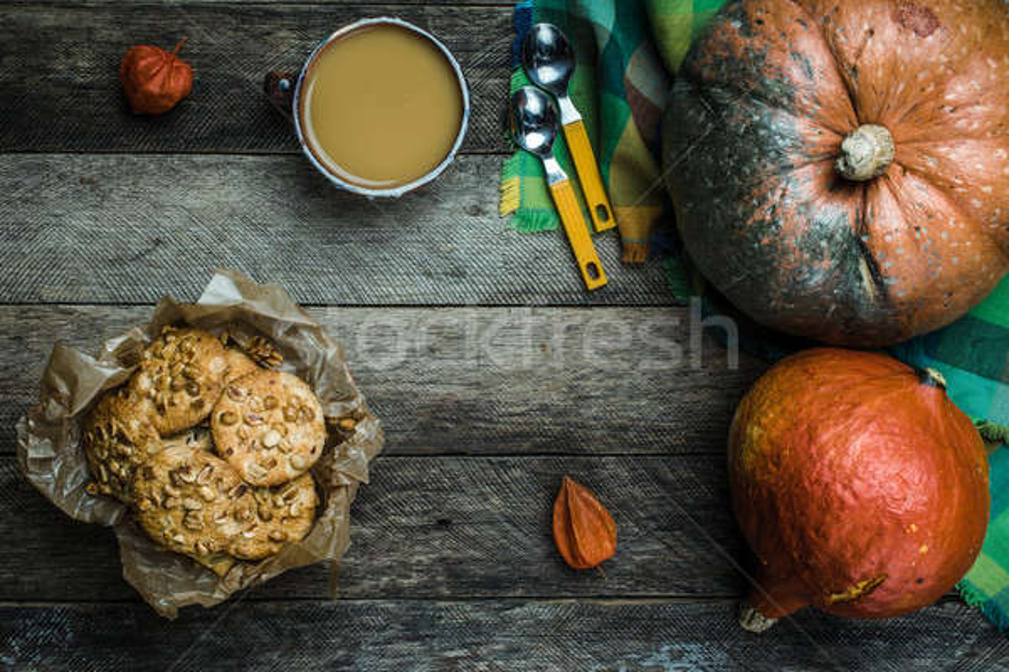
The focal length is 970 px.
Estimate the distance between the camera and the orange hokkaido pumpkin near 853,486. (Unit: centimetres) 54.5 centimeters
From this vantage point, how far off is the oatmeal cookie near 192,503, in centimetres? 53.5 centimeters
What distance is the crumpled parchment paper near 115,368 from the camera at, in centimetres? 55.3 centimeters
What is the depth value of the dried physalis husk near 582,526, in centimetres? 62.4 centimeters
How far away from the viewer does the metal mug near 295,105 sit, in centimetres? 59.4 centimeters
